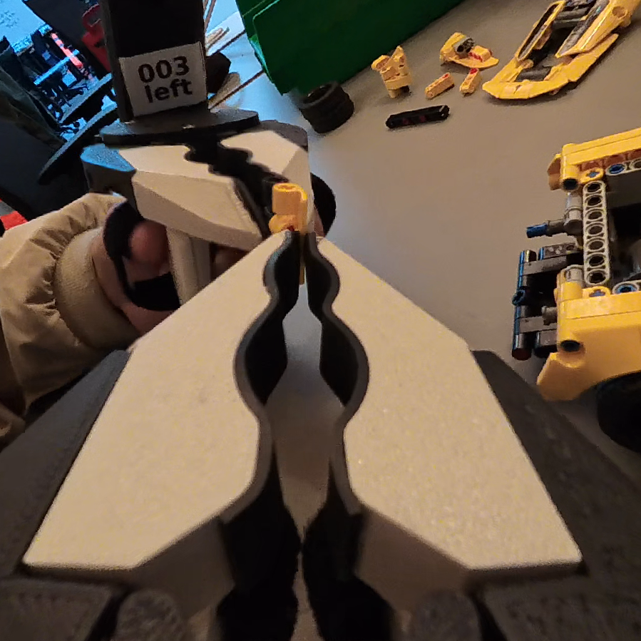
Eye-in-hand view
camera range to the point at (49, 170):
1.108 metres.
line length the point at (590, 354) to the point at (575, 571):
0.121 metres.
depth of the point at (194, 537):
0.067 metres.
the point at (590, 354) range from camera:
0.173 metres.
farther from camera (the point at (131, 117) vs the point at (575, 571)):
The point at (131, 117).
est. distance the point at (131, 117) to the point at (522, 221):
0.207 metres.
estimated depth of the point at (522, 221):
0.303 metres.
